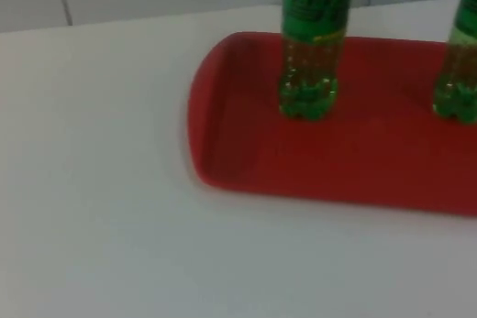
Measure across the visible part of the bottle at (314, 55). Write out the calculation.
True size ≈ 5.3 cm
Opposite edges: (283, 54), (339, 57)
Size in pixels = √((339 − 283)² + (57 − 54)²) = 56 px
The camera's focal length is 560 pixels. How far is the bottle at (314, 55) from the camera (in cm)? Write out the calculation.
Distance = focal length × true size ÷ size in pixels = 560 × 5.3 ÷ 56 = 53.0 cm
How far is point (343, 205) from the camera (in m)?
0.51
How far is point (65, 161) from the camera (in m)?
0.57
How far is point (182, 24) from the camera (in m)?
0.72
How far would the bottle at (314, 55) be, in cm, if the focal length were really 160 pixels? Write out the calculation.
Distance = focal length × true size ÷ size in pixels = 160 × 5.3 ÷ 56 = 15.1 cm
